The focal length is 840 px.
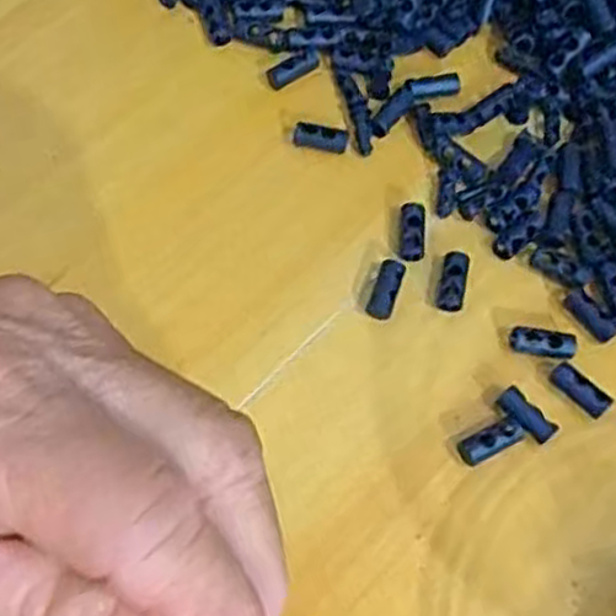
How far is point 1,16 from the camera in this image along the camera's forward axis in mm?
297

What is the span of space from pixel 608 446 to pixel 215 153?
0.15 m

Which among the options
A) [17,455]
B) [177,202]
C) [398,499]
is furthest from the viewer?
[177,202]

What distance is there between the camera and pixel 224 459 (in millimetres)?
149

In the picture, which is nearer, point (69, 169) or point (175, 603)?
point (175, 603)

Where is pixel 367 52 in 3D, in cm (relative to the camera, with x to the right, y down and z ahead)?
(2.0, -9.0, 29.8)

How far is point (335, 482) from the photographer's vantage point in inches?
9.61

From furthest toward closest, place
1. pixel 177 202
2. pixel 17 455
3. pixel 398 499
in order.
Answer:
pixel 177 202, pixel 398 499, pixel 17 455

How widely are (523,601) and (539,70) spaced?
17.7 cm

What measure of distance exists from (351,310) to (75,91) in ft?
0.40

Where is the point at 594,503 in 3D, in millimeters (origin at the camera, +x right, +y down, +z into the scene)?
(82, 56, 251)

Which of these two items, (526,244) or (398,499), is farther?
(526,244)

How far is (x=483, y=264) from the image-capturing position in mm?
276

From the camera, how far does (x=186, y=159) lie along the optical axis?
281 mm

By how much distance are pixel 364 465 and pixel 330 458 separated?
0.01 m

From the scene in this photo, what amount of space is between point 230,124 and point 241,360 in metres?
0.09

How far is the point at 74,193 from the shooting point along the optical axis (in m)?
0.27

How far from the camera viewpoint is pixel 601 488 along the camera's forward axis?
0.25 m

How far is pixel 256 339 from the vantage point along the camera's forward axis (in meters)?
0.26

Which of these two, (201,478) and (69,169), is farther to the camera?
(69,169)

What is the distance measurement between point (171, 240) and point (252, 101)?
0.06 meters

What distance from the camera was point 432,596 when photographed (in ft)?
0.76

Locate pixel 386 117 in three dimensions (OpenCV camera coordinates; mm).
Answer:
(26, -65, 290)
